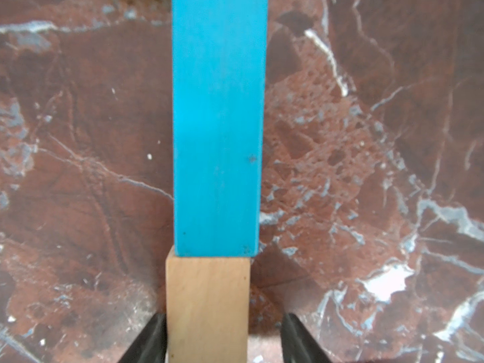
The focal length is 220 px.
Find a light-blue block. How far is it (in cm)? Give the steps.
Position in the image: (220, 21)
Edge pixels: (173, 124), (262, 124)
Span in pixels = 262 - 173 = 89 px
True span ≈ 2.9 cm
Depth = focal length × true span / span in pixels = 220 × 2.9 / 89 = 7.2 cm
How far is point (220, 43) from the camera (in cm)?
6.9
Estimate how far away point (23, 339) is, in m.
0.096
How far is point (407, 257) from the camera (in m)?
0.098
